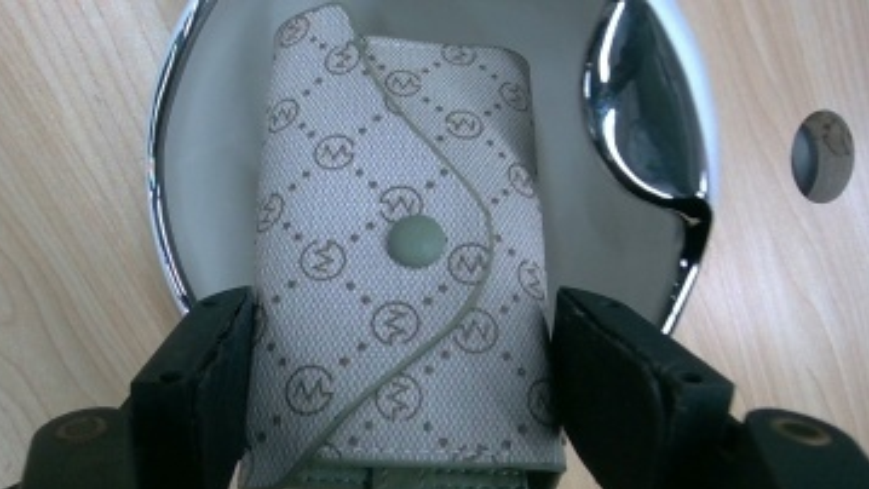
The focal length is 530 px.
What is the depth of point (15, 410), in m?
0.173
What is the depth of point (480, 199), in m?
0.091
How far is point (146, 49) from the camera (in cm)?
17.8
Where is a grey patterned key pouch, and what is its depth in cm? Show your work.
Position in the image: (398, 257)
Opposite edges: (256, 264), (546, 284)
Size in pixels = sqrt((546 - 256)**2 + (284 - 264)**2) = 291 px
True size ~ 5.0 cm
Distance from the camera = focal length * true size / size in pixels = 530 * 5.0 / 291 = 9.1 cm
